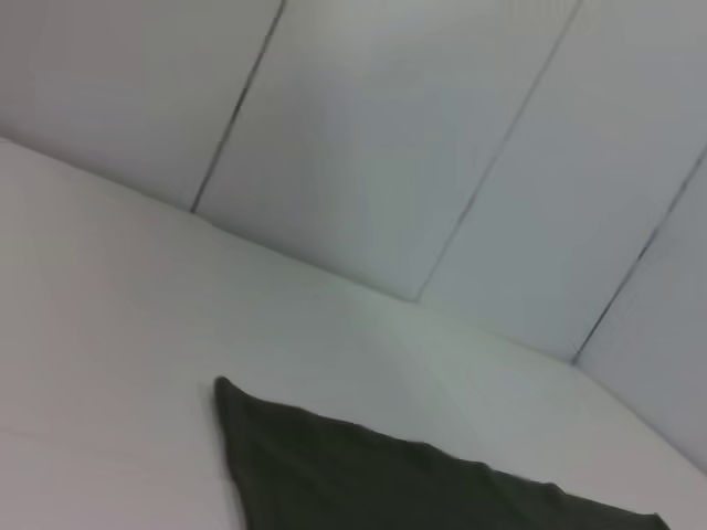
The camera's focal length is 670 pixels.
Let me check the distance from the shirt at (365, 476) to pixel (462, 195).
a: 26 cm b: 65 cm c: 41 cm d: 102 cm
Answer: b: 65 cm
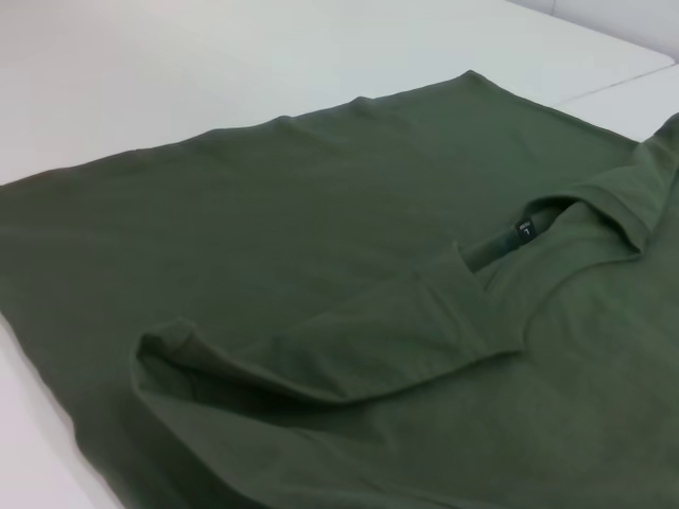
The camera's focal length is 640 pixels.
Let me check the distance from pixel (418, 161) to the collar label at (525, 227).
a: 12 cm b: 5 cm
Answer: a: 12 cm
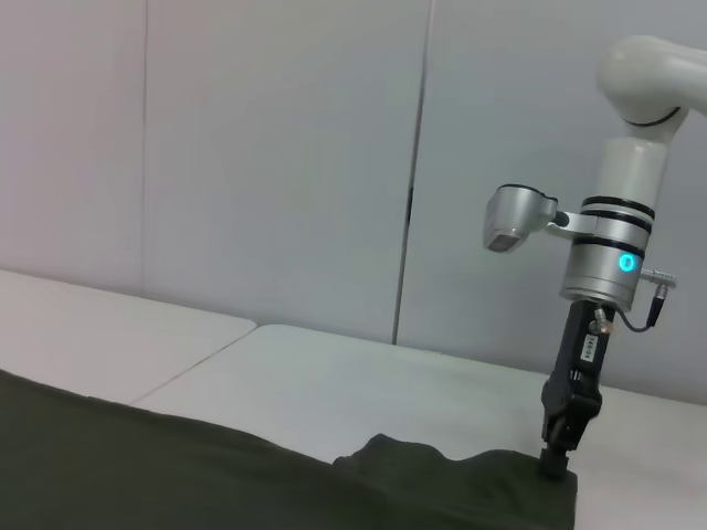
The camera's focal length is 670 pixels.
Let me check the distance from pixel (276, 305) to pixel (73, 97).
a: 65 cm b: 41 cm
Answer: b: 41 cm
